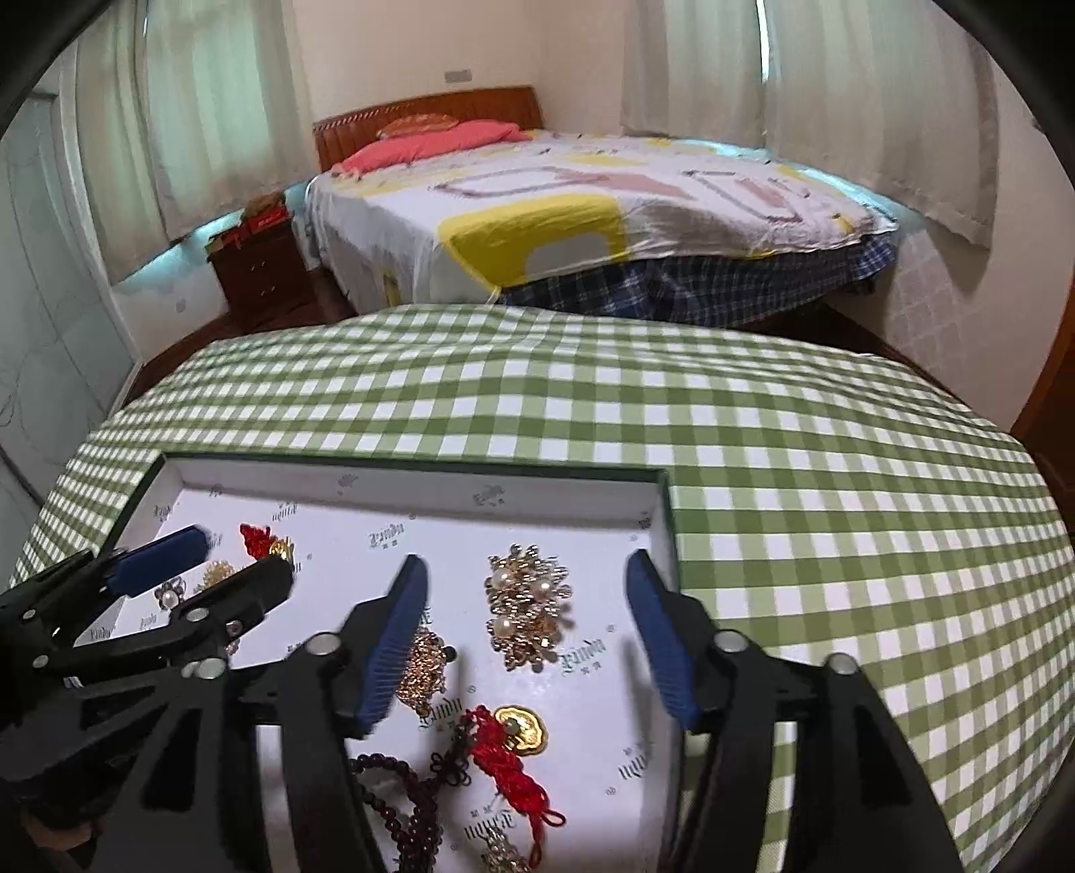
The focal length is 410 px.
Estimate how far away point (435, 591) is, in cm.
17.1
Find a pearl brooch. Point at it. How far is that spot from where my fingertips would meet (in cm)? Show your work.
Where the fingertips would meet: at (527, 574), depth ≈ 12.9 cm
Pearl brooch: at (528, 605), depth ≈ 16.3 cm
Ahead = object depth − fingertip depth = 16.3 − 12.9 = 3.4 cm
Right of the fingertips ≈ 0.1 cm
Down from the fingertips ≈ 2.3 cm
Straight-line distance = √(ahead² + right² + down²) = √(3.4² + 0.1² + 2.3²) = 4.1 cm
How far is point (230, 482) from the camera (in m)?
0.219
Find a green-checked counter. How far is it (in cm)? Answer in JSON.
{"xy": [807, 471], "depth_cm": 19.4}
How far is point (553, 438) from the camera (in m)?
0.231
